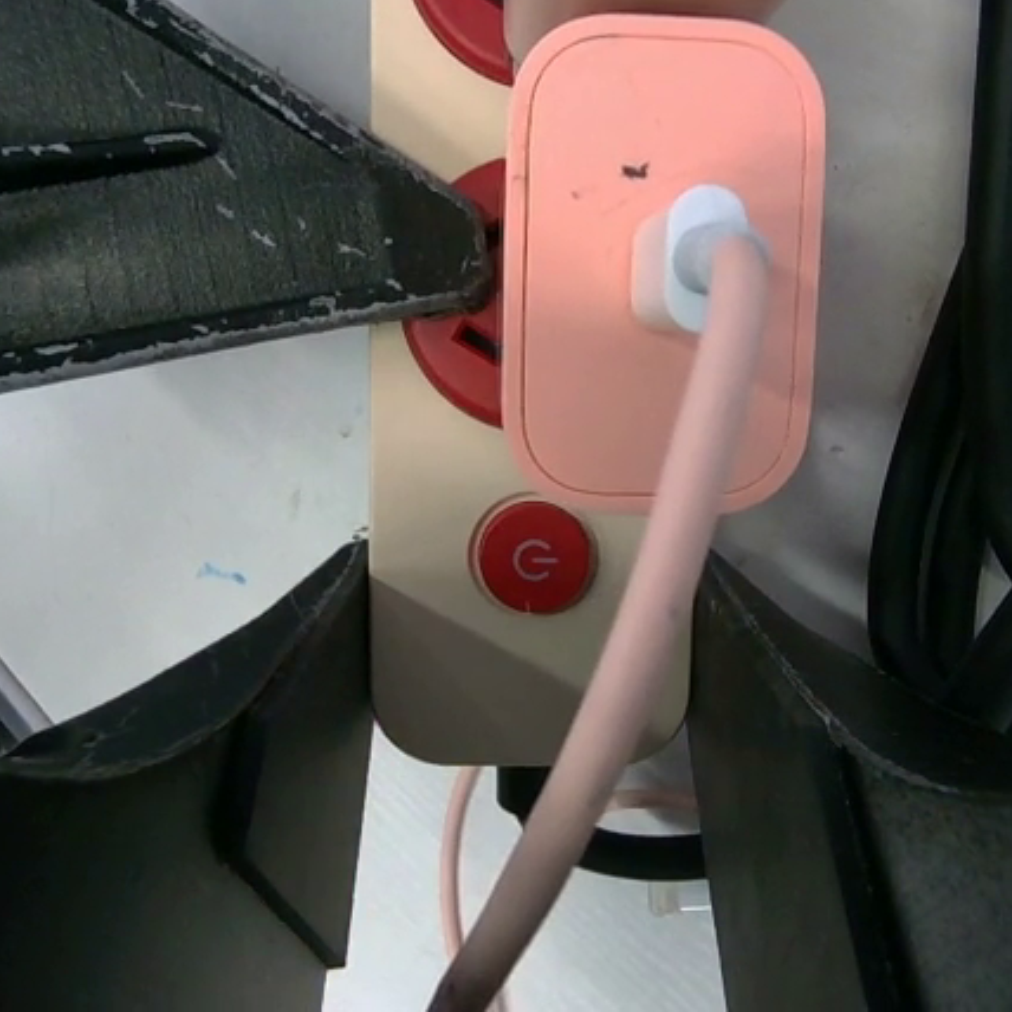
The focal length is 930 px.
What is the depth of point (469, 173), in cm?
12.0
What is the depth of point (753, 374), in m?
0.081
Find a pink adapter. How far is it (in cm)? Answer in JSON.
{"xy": [634, 107], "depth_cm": 8.2}
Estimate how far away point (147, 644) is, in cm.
23.7
